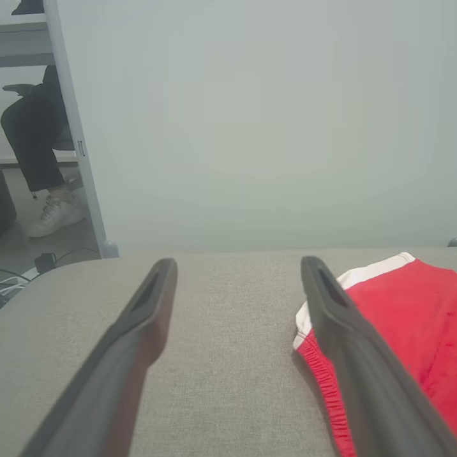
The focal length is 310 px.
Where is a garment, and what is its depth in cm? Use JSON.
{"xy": [33, 119], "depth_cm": 135.7}
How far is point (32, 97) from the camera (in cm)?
133.3
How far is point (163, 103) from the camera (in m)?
0.683
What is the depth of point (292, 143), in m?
0.727
